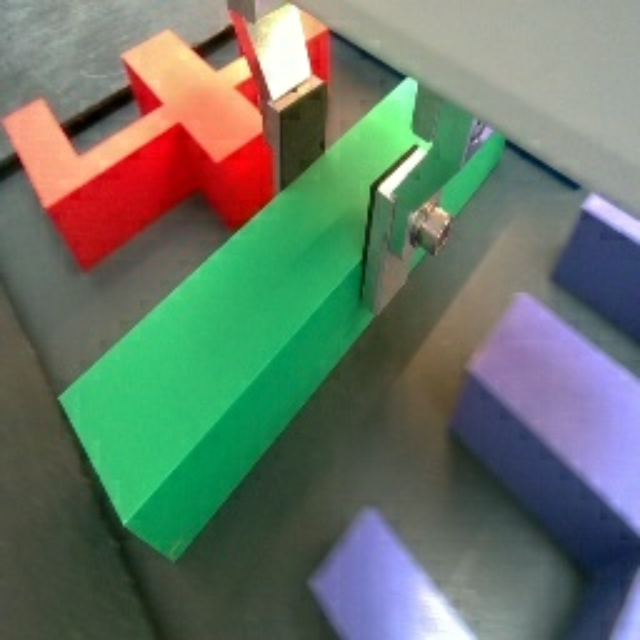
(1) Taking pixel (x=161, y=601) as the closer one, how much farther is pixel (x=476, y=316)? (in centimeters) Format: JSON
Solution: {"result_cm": 4.1}
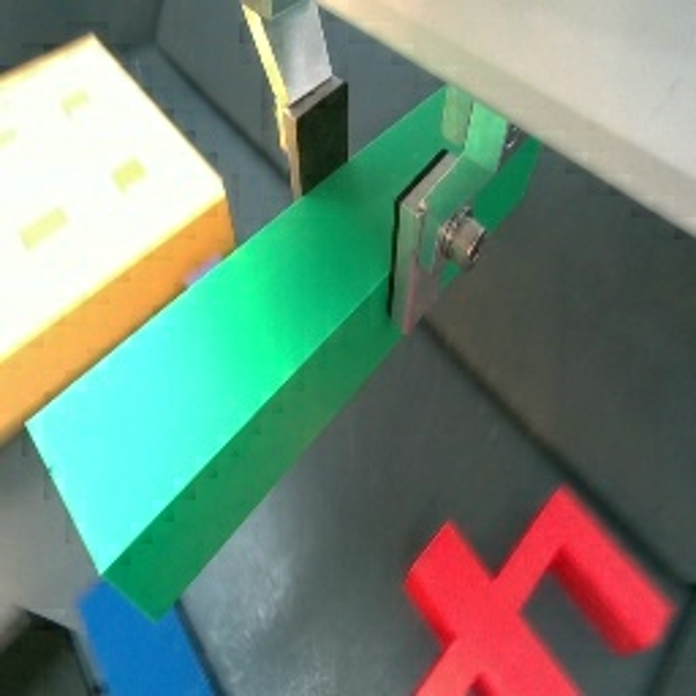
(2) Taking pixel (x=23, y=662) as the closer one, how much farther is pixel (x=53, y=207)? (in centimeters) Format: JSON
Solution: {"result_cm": 10.4}
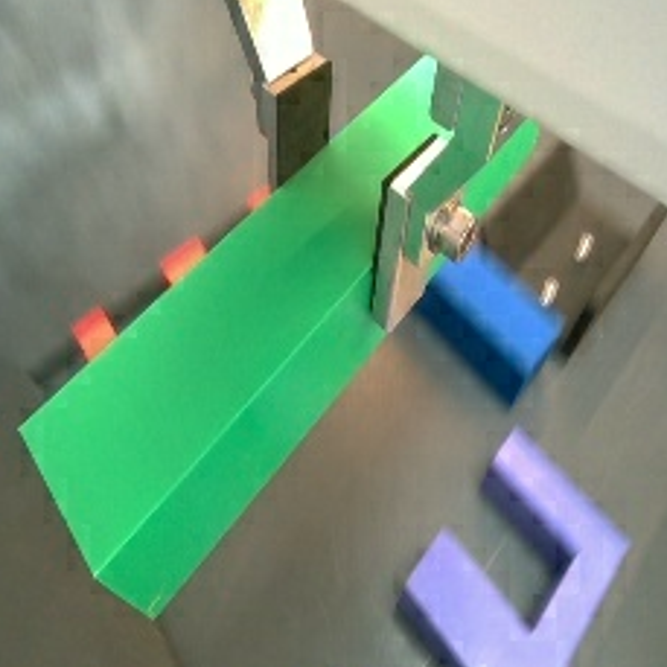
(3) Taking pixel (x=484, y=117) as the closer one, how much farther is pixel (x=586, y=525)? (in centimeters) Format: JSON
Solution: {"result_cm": 13.3}
